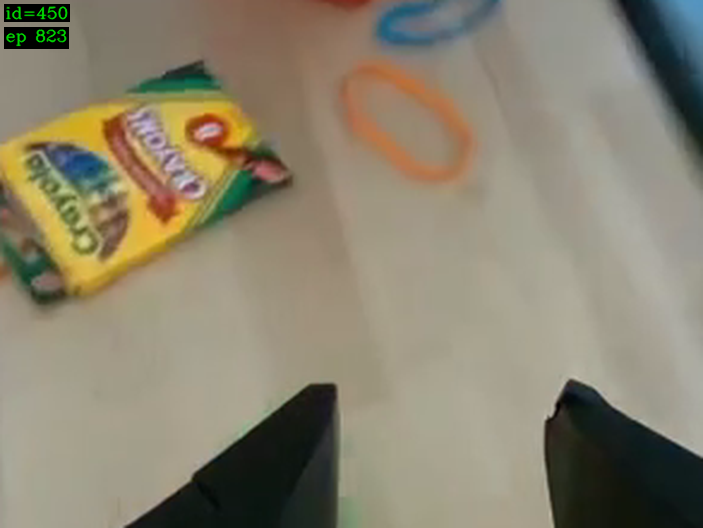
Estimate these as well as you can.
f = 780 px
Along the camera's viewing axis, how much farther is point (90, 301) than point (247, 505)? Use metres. Approx. 0.215 m
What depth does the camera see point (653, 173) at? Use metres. Approx. 0.364 m
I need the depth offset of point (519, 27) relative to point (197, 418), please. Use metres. Approx. 0.122 m
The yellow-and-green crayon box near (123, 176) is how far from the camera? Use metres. Approx. 0.301 m
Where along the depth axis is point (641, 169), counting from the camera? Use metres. Approx. 0.364 m
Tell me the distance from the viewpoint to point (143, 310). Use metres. Approx. 0.287 m
